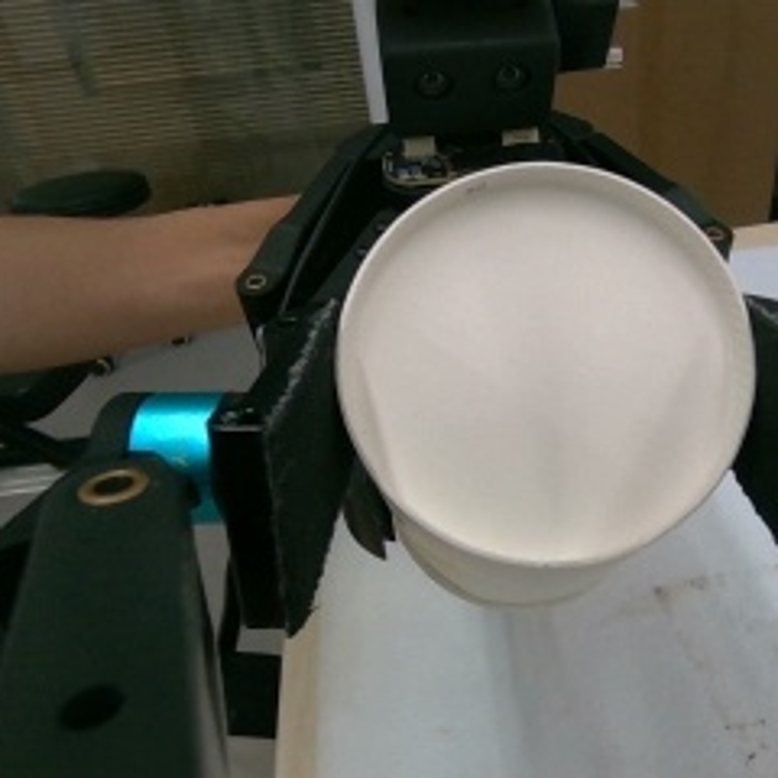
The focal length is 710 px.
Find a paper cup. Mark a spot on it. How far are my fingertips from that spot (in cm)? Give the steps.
Where the fingertips would meet: pixel (538, 429), depth ~ 11.2 cm
Paper cup: pixel (546, 358), depth ~ 9.5 cm
Forward = object depth - fingertip depth = 9.5 - 11.2 = -1.7 cm
Right of the fingertips ~ 0.0 cm
Down from the fingertips ~ -1.1 cm
Total distance = sqrt(forward**2 + right**2 + down**2) = sqrt((-1.7)**2 + 0.0**2 + (-1.1)**2) = 2.0 cm
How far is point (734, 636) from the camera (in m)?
0.270
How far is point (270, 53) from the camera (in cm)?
199.2
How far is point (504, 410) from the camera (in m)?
0.093
